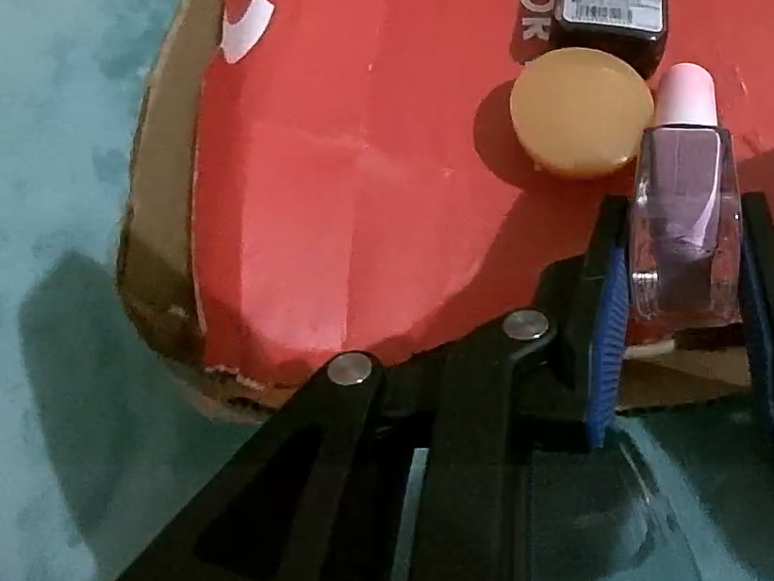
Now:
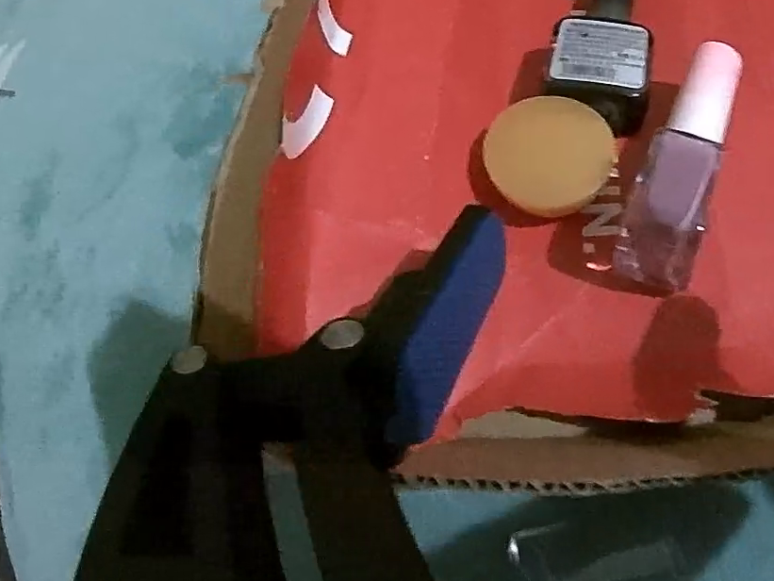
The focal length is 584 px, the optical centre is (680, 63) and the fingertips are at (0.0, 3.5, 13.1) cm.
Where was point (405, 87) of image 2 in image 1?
out of view
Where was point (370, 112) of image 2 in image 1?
[312, 20]
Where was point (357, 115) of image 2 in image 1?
[299, 22]
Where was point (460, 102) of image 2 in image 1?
[405, 14]
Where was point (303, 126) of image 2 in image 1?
[242, 30]
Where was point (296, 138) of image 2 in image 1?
[235, 41]
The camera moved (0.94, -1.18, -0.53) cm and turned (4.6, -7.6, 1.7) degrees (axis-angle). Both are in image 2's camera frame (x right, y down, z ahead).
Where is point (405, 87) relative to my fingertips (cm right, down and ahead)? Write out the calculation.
In image 1: out of view, so can't triangulate
Depth ~ 16.4 cm
Right of the camera ~ -8.4 cm
Down from the camera ~ 0.7 cm
Offset = (right, down, depth) - fingertips = (-8.4, 0.7, 16.4) - (0.0, 3.5, 13.1) = (-8.4, -2.8, 3.3) cm
If I closed now, would that point be between the fingertips? no
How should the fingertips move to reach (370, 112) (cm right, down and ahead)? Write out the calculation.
In image 1: (312, 20)
Lens distortion: too large to triangulate
Depth ~ 15.0 cm
Right of the camera ~ -8.9 cm
Down from the camera ~ 1.4 cm
Offset = (right, down, depth) - fingertips = (-8.9, 1.4, 15.0) - (0.0, 3.5, 13.1) = (-8.9, -2.1, 1.9) cm
If I closed now, would that point be between the fingertips? no
